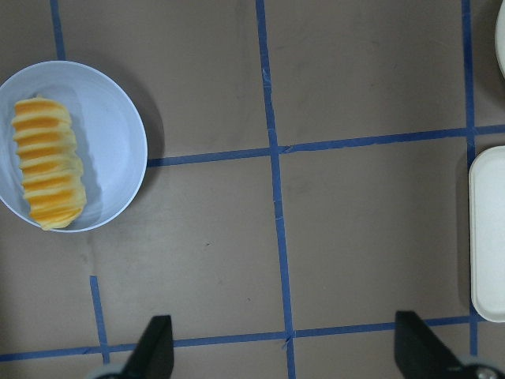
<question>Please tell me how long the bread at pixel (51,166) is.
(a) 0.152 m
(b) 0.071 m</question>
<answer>a</answer>
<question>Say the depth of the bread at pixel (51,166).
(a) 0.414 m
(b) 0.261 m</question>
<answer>a</answer>
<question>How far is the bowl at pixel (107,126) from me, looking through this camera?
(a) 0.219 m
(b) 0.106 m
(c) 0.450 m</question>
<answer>c</answer>
